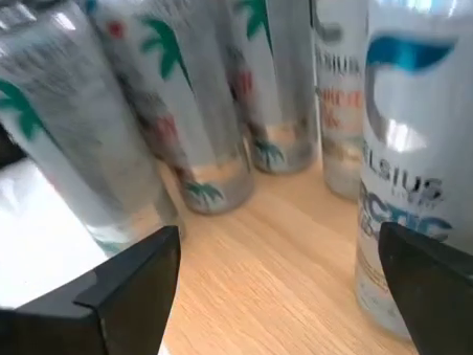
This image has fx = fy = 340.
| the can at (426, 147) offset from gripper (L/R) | right 0.039m |
